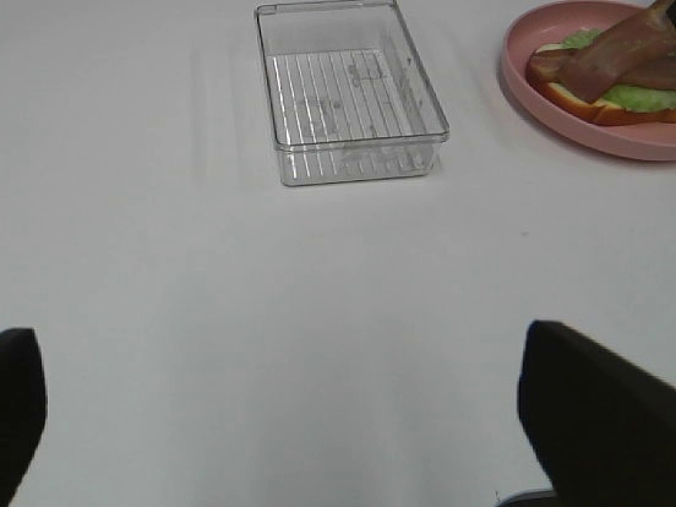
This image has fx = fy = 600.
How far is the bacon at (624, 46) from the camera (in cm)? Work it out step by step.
True size ≈ 4.0 cm
Edges: (612, 27), (637, 67)
Apparent size = sqrt((637 - 612)^2 + (67 - 27)^2) = 47 px
Depth = focal length * true size / apparent size = 600 * 4.0 / 47 = 51.1 cm
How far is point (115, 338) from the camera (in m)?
0.39
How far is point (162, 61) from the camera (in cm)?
58.5
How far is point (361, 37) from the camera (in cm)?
59.5
